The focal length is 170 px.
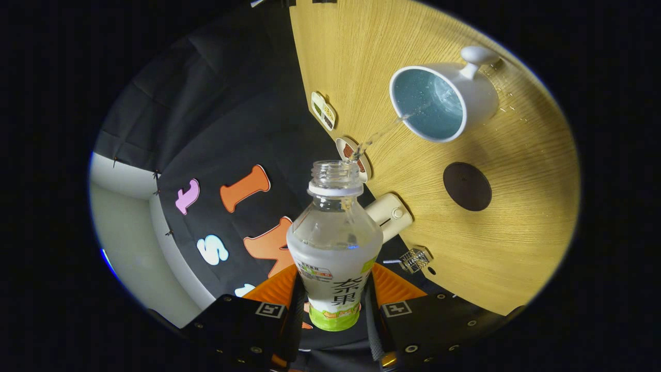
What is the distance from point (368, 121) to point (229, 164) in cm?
79.6

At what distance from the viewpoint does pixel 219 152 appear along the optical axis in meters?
0.830

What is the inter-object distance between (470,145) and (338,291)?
0.944 ft

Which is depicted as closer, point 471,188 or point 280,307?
point 280,307

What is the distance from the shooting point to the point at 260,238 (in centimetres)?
74.6

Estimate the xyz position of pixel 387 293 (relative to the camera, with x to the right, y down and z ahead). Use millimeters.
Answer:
(35, 77, 90)

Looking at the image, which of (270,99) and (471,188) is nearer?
(471,188)

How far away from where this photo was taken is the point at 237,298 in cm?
7.1

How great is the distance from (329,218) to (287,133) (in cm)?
85.7

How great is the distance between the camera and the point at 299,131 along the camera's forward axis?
0.822 m

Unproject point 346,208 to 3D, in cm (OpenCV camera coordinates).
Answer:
(0.7, 1.1, 9.6)

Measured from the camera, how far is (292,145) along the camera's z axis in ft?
2.661

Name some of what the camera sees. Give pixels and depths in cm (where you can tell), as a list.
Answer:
- round dark coaster (467,186): 24.7 cm
- wood-grain worktop (516,237)
- clear plastic bottle (334,243)
- thin stream (379,135): 42.5 cm

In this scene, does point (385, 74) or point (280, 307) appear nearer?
point (280, 307)

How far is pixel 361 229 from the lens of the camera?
94mm

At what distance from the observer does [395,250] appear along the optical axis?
0.729 meters

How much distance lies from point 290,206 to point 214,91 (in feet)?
3.843

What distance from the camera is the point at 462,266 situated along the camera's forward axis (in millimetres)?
369
